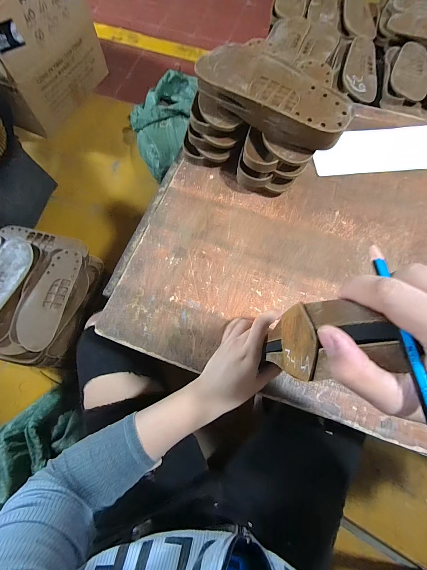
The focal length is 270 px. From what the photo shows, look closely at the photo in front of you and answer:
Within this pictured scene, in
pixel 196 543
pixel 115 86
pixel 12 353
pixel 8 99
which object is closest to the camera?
pixel 196 543

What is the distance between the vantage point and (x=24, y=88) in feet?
3.419

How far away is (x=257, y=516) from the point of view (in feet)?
1.381

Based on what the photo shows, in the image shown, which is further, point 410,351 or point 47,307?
point 47,307

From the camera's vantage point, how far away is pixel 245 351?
33.0cm

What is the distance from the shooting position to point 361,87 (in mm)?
737

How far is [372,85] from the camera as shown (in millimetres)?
732

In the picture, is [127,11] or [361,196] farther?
[127,11]

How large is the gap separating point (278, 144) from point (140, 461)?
47.7cm

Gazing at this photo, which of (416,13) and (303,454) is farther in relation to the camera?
(416,13)

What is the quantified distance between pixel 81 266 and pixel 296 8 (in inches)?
42.54

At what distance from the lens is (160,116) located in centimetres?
104.3

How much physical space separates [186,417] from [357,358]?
0.244 metres

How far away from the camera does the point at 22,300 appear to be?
0.614 m

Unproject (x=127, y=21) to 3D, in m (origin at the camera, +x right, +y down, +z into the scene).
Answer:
(-0.485, -1.477, 1.514)

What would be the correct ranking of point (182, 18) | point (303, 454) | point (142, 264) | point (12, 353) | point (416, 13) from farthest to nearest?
1. point (182, 18)
2. point (416, 13)
3. point (12, 353)
4. point (303, 454)
5. point (142, 264)

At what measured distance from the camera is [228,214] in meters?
0.464

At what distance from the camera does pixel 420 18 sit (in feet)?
2.760

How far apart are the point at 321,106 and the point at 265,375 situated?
1.233 feet

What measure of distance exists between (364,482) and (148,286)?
0.947m

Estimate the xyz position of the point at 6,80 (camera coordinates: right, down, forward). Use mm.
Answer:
(-759, -748, 988)

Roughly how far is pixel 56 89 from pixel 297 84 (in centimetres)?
121.4

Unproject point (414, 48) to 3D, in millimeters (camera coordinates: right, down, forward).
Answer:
(587, -690, 787)
